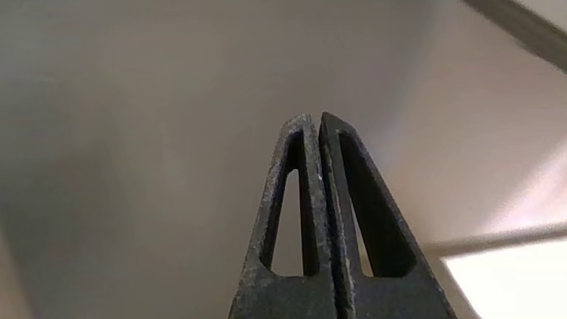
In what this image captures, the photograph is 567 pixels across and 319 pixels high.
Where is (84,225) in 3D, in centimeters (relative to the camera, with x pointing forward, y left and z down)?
(73.8, 30.5, 10.1)

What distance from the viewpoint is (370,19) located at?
647 millimetres

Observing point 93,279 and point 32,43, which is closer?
point 32,43

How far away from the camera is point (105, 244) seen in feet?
2.546

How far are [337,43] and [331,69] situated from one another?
1.57 inches

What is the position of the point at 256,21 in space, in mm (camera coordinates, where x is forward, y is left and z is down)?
(601, 34, -173)

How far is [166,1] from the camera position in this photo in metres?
0.554

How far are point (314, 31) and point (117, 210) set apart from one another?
396 millimetres

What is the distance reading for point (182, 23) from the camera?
0.575 m

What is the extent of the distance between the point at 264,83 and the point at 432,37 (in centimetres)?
25.3

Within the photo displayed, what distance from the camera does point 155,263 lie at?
0.838 meters

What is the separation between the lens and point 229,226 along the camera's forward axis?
82.9cm

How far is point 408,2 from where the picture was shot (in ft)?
2.123

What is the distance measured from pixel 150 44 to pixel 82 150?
18.2 centimetres

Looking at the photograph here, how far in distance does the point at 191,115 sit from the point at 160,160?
8.8 cm

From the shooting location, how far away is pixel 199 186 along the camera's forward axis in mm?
752

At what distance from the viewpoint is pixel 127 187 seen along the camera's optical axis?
71.3 centimetres

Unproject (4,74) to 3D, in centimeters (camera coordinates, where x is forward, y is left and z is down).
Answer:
(55.6, 32.7, -10.0)

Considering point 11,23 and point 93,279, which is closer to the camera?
point 11,23

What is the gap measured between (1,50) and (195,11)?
224 mm

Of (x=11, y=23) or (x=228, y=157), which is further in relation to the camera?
(x=228, y=157)
